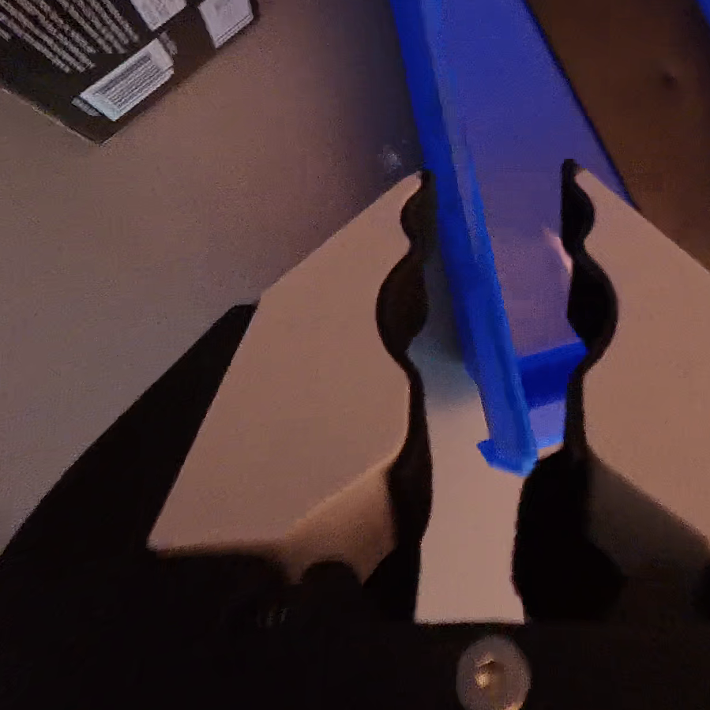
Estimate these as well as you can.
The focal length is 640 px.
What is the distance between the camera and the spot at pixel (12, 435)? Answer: 239 millimetres
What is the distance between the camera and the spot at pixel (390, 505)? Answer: 75 millimetres
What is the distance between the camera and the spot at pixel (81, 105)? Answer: 191 millimetres
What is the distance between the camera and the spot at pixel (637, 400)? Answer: 75 millimetres
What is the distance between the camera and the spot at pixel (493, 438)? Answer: 176 millimetres
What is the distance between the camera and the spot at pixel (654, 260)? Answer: 93 millimetres
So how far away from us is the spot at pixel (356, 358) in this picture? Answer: 87 millimetres
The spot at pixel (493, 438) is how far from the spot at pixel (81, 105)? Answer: 148 millimetres
